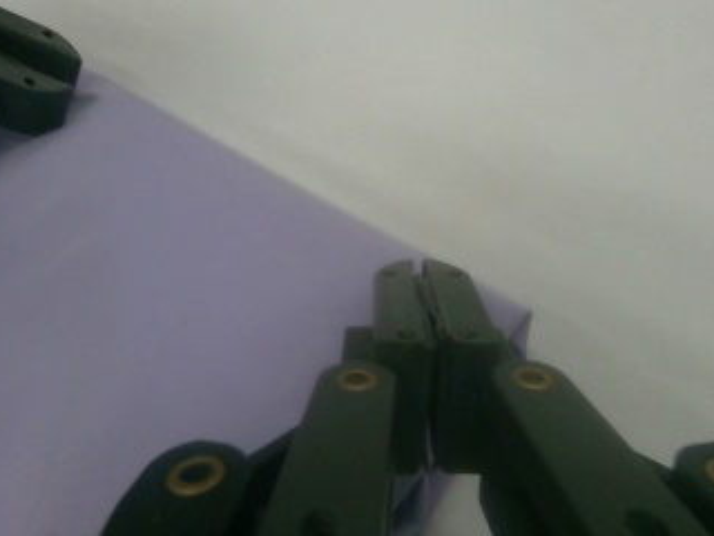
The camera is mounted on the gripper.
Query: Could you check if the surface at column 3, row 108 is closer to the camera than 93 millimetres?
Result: Nope
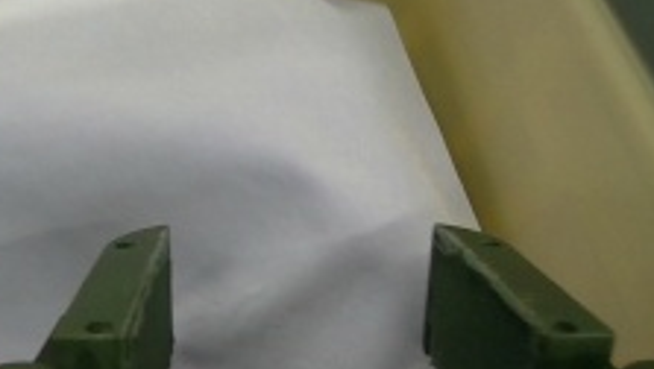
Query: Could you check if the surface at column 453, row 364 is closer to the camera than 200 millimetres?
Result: Yep
